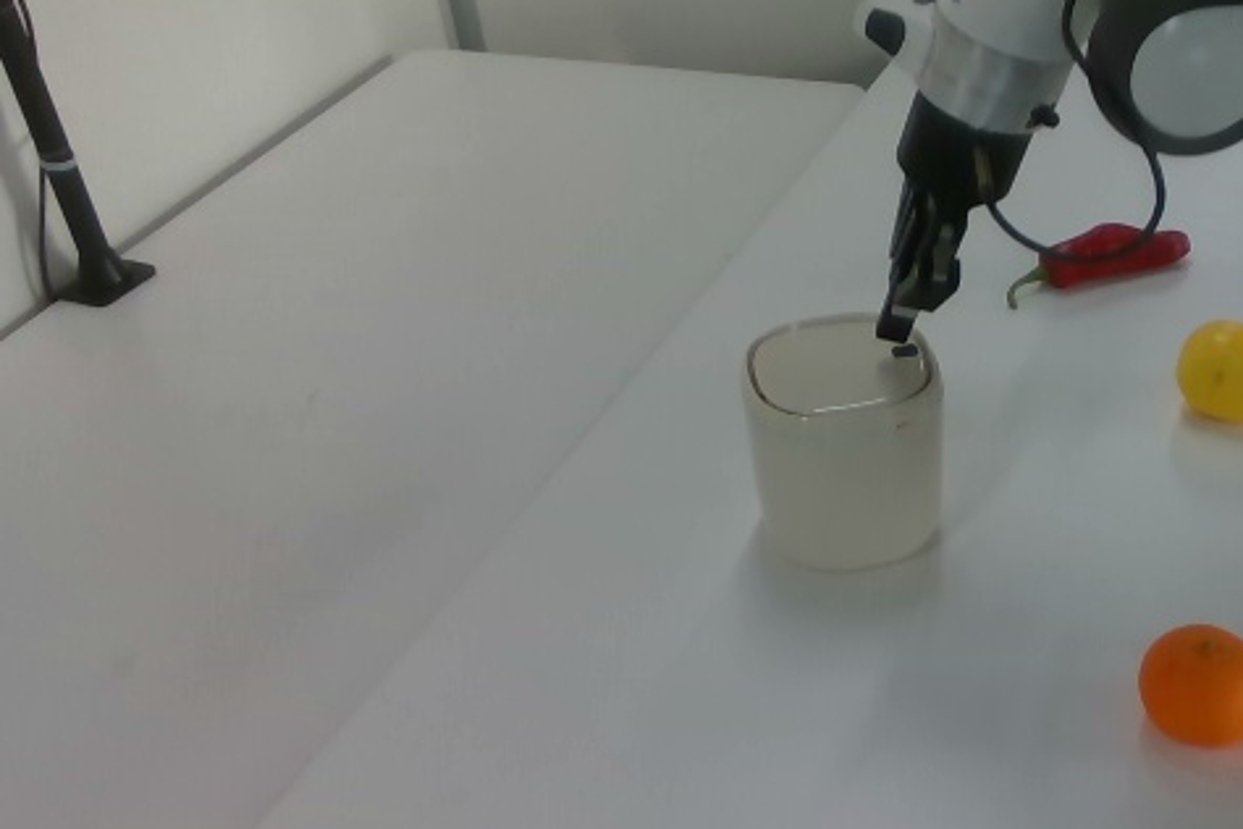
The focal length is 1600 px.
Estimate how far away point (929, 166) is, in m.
0.944
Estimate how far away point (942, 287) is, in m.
0.966
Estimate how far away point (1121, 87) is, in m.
0.803
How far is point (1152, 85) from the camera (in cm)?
79.0
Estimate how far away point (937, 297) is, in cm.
98.4
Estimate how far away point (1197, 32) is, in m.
0.775
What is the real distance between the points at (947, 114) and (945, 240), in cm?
7.5
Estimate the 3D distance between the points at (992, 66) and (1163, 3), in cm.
13.2
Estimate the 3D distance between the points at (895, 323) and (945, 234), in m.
0.092
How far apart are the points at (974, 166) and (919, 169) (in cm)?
3.4
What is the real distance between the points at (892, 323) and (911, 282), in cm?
6.9
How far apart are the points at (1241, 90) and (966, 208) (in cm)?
21.0
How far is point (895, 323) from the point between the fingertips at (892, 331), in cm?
2.2
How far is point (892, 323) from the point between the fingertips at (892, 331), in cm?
2.2
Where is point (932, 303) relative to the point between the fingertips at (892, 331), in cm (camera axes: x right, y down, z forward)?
2.2, -1.3, -6.5
